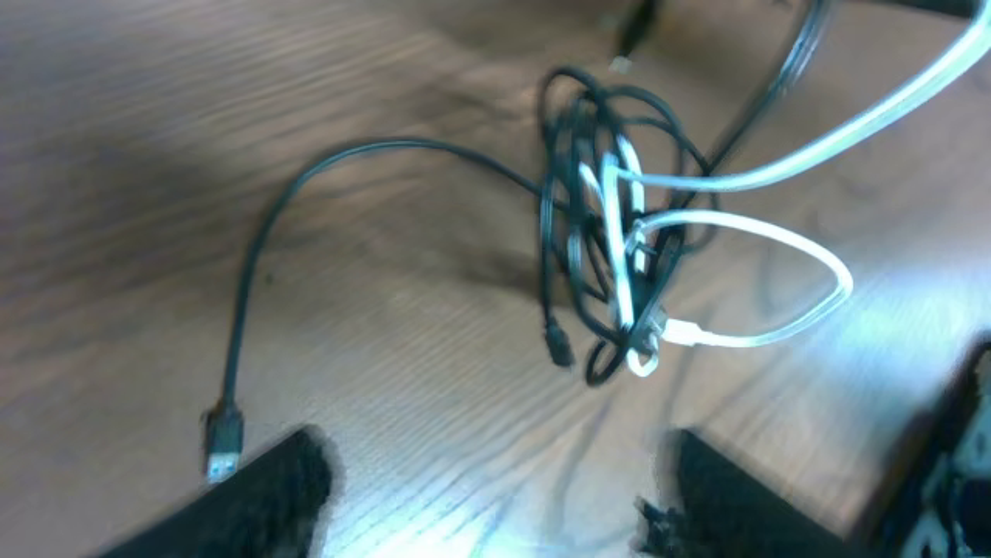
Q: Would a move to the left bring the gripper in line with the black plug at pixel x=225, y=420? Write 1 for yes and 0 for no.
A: 1
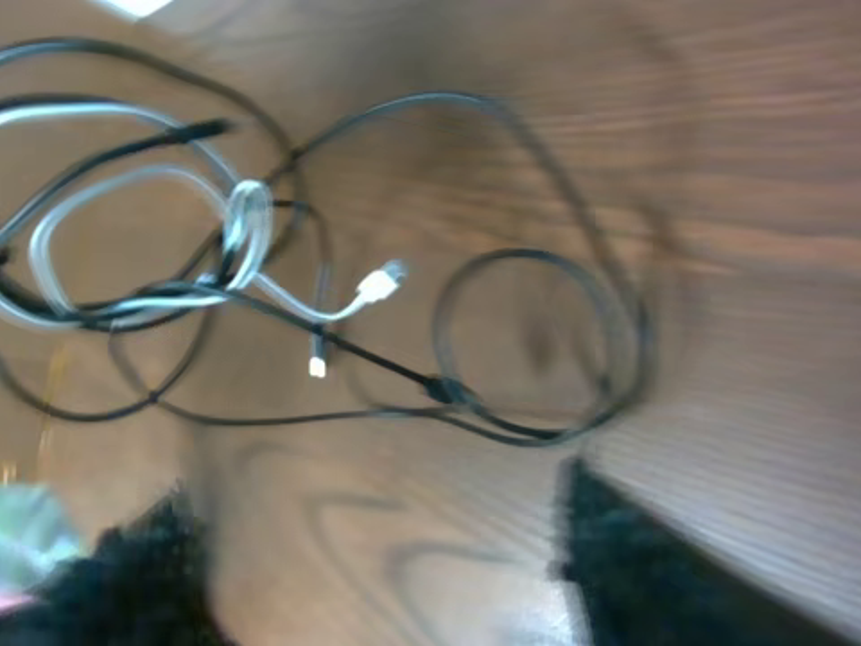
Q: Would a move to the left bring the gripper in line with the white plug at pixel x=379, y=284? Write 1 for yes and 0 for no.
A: 0
